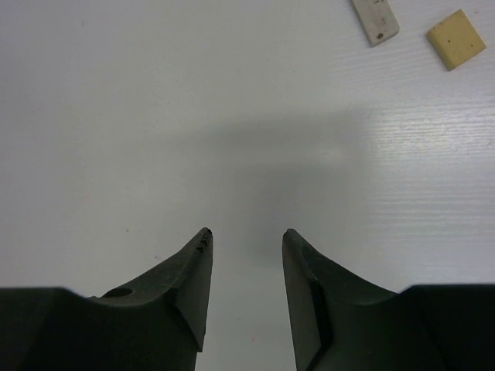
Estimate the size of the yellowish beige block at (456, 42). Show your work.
Actual span ~ 3.2 cm
Edges: (442, 21), (468, 59)
Span in pixels = sqrt((468 - 442)**2 + (59 - 21)**2) = 46 px
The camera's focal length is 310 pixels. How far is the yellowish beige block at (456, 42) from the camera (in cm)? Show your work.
Depth = focal length * actual span / span in pixels = 310 * 3.2 / 46 = 21.6 cm
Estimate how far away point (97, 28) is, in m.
0.301
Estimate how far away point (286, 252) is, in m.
0.131
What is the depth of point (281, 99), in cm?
25.7
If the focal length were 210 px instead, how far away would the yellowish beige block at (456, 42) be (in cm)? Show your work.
Depth = focal length * actual span / span in pixels = 210 * 3.2 / 46 = 14.6 cm
